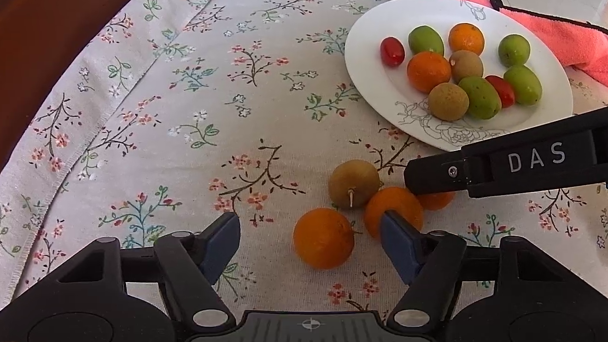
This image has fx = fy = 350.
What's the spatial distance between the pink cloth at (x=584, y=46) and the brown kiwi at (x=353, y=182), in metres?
I'd say 0.302 metres.
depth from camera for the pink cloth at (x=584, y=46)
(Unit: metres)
Roughly 0.271 metres.
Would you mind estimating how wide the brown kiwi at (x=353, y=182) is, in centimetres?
About 2.9 centimetres.
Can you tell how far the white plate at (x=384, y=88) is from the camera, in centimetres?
I'd estimate 25.6 centimetres.
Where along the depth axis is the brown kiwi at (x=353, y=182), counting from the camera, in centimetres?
Estimated at 18.4 centimetres.
